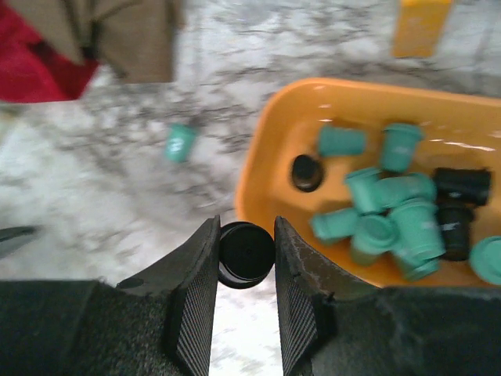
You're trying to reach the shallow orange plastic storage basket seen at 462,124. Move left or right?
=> right
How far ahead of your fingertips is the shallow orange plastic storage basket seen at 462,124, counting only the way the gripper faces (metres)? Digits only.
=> 0.132
